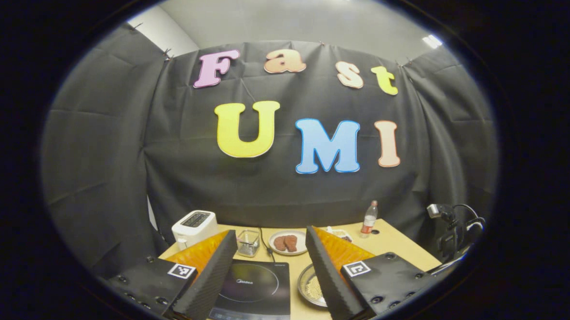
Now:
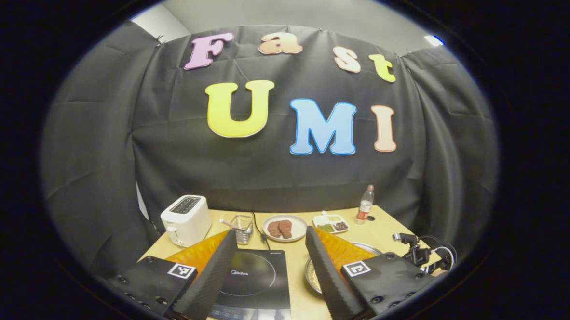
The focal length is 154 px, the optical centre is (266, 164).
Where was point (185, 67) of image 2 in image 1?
[195, 85]
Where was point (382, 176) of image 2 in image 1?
[386, 191]
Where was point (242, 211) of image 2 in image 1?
[249, 227]
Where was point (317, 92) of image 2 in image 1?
[321, 111]
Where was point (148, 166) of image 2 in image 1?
[159, 181]
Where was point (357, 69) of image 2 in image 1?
[360, 84]
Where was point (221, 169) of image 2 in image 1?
[230, 186]
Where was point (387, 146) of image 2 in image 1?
[391, 161]
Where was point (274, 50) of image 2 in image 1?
[279, 69]
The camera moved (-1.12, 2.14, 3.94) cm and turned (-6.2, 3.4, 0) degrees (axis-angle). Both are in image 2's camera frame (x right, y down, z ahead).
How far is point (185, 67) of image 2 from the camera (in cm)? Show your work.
In image 1: (195, 85)
Lens distortion: too large to triangulate
Depth ≈ 64.6 cm
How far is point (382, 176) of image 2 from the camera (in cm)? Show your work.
In image 1: (386, 191)
Lens distortion: too large to triangulate
Depth ≈ 79.1 cm
